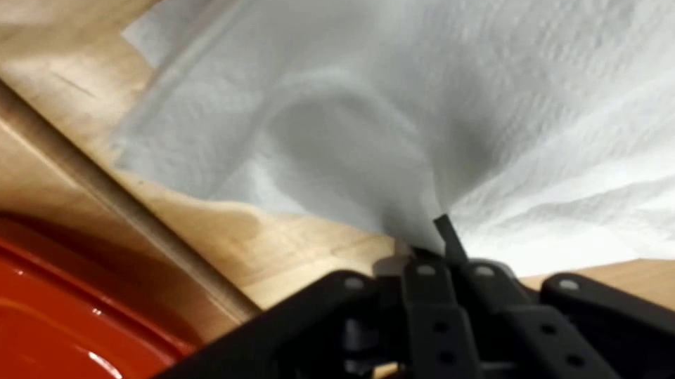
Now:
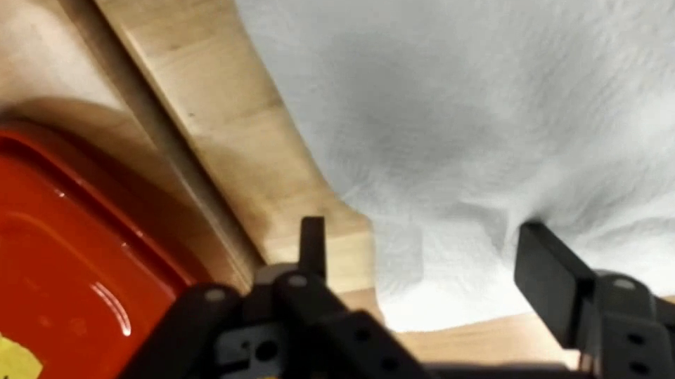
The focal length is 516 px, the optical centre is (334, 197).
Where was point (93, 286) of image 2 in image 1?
[83, 351]
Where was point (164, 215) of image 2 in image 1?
[138, 272]
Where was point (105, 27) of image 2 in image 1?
[39, 118]
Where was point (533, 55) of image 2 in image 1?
[446, 83]
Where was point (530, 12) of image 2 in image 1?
[434, 46]
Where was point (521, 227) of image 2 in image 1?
moved
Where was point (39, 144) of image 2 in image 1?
[1, 238]
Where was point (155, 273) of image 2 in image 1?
[138, 335]
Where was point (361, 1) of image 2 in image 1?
[273, 60]
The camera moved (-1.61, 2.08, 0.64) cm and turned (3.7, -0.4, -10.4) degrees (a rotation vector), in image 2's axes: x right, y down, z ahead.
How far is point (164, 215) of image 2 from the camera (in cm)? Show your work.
Same point in image 1: (138, 272)
Lens distortion: small
With the camera's turn undone = (138, 272) rotated by (-3.7, 0.4, 10.4) degrees = (127, 269)
Disparity in y = 269 - 215 = 54 px
Pixels from centre = 269 - 197 = 72 px
Depth = (focal length * move down - pixels from centre * move ahead) / disparity = (516 * 2.08 - 72 * 0.64) / 54 = (1073.28 - 46.08) / 54 = 1027.2 / 54 = 19.0 cm
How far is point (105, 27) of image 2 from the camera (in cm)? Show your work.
Same point in image 1: (39, 118)
Lens distortion: small
With the camera's turn undone = (39, 118) rotated by (-3.7, 0.4, 10.4) degrees = (63, 101)
Disparity in y = 101 - 27 = 74 px
Pixels from centre = 101 - 197 = -96 px
Depth = (focal length * move down - pixels from centre * move ahead) / disparity = (516 * 2.08 - (-96) * 0.64) / 74 = (1073.28 - (-61.44)) / 74 = 1134.72 / 74 = 15.3 cm
